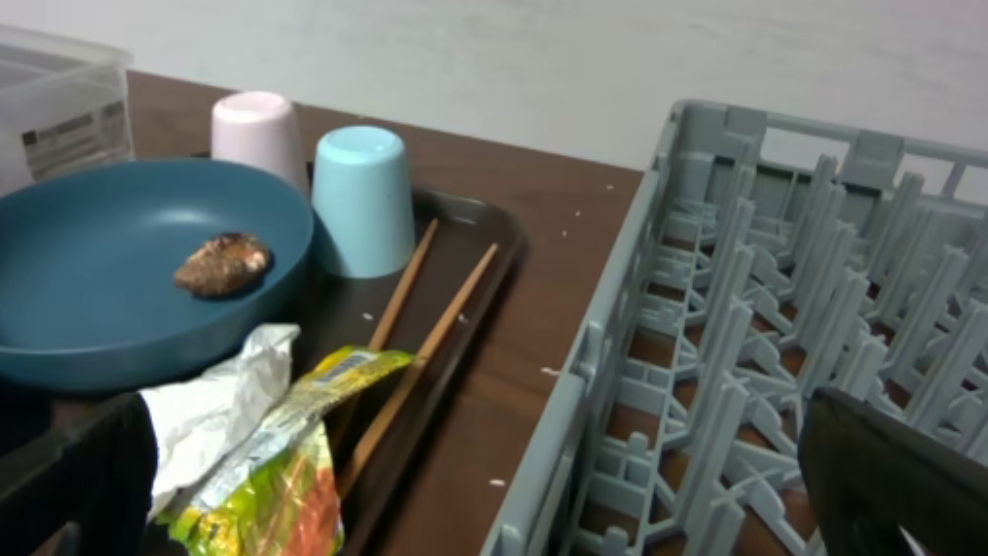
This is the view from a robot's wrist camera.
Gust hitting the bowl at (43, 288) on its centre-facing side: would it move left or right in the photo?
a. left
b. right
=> a
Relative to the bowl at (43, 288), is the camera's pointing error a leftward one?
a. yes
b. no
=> b
